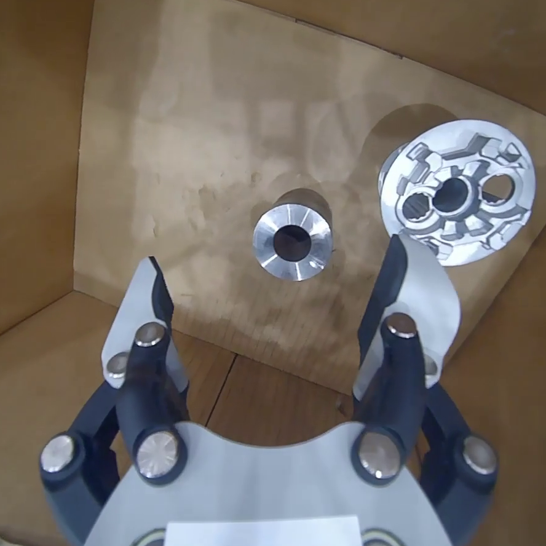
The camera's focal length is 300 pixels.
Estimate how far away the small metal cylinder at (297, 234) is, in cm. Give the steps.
Real span ~ 3.7 cm
Opposite edges: (253, 234), (332, 234)
Span in the image = 332 - 253 = 79 px
Depth = focal length * real span / span in the image = 300 * 3.7 / 79 = 14.1 cm
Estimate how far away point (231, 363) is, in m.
0.22
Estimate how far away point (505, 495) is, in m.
0.13
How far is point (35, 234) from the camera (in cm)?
18.3
